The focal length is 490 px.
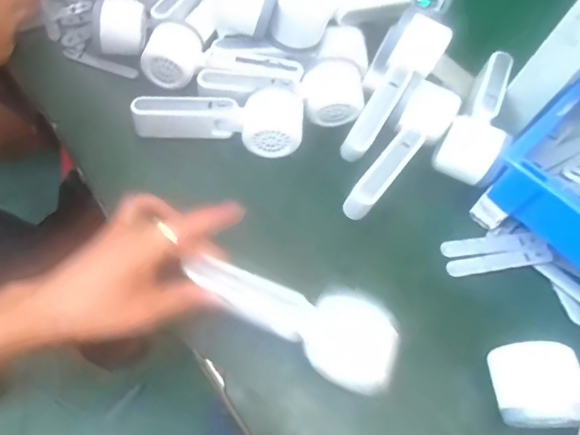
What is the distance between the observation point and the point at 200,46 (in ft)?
1.664

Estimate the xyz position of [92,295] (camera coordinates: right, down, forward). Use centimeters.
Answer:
(-14.4, 5.7, 34.2)

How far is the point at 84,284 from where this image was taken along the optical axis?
34.4cm

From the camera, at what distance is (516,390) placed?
0.415 meters

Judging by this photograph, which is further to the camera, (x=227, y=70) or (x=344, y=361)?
(x=227, y=70)

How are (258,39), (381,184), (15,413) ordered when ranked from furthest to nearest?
(15,413)
(258,39)
(381,184)

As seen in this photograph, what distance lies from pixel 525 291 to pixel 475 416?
0.128 m

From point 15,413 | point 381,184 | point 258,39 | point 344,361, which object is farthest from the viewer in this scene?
point 15,413

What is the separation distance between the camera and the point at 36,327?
0.331 m

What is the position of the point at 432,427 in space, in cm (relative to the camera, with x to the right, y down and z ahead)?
(10.5, 16.1, 41.3)

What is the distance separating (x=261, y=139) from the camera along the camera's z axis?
47.7 cm

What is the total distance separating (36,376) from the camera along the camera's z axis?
39.36 inches

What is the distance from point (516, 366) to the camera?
16.64 inches

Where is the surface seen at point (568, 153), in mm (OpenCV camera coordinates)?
(247, -60, 498)

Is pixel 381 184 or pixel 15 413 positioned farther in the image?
pixel 15 413

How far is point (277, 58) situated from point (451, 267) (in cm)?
26.7

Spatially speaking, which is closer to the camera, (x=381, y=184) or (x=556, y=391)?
(x=556, y=391)

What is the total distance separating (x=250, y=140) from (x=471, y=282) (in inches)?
9.34

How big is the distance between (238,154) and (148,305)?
0.208 m

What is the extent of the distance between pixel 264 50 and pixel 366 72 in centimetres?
11.4

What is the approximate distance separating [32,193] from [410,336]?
3.608 feet

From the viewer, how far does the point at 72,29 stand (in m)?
0.526

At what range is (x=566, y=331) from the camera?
18.81 inches
